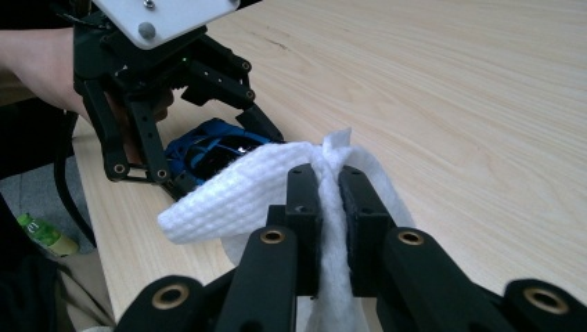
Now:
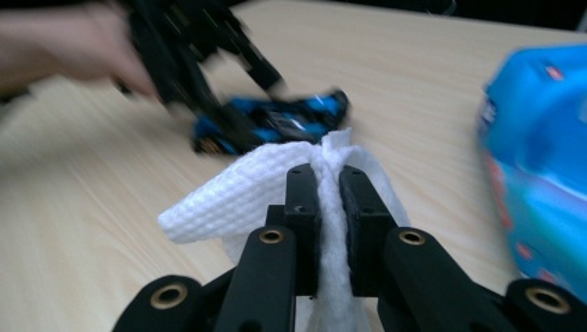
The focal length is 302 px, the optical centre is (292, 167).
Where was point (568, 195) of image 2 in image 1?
out of view
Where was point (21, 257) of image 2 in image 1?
[138, 249]
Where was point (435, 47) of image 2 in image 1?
out of view
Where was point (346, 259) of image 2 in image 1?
on the gripper
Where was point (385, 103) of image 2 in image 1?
[552, 104]
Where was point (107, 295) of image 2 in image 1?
hidden
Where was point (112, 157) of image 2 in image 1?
hidden
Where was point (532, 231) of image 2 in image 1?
out of view
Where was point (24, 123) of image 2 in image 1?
hidden
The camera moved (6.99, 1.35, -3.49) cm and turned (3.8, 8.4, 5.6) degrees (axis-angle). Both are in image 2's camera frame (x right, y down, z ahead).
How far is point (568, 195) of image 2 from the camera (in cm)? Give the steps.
In image 1: out of view, so can't triangulate
Estimated depth: about 13.6 cm
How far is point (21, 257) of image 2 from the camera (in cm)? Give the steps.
In image 1: (138, 249)
Lens distortion: small
With the camera's turn undone = (138, 249) rotated by (-3.8, -8.4, -5.6) degrees = (84, 299)
Disparity in x = 84 - 21 = 63 px
Pixels from centre = 84 - 292 = -208 px
Depth = (focal length * move right - pixels from centre * move ahead) / disparity = (302 * 6.99 - (-208) * (-3.49)) / 63 = (2110.98 - 725.92) / 63 = 1385.06 / 63 = 22.0 cm
